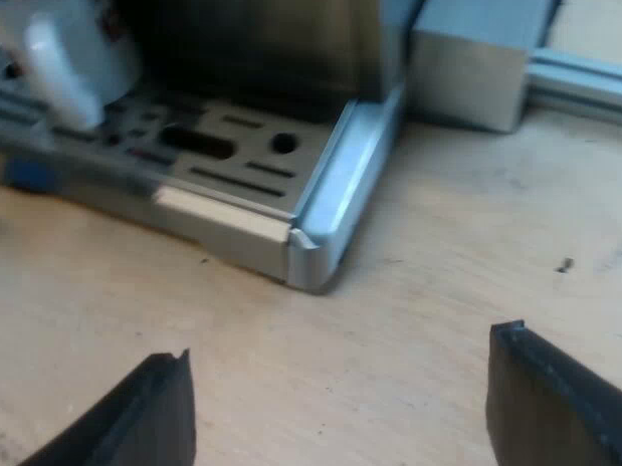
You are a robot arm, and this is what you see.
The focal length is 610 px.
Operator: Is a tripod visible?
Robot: No
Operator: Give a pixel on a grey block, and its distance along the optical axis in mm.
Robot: <472, 64>, 424 mm
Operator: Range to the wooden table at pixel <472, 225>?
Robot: ~424 mm
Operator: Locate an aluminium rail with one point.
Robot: <583, 74>
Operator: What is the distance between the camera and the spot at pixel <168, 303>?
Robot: ~412 mm
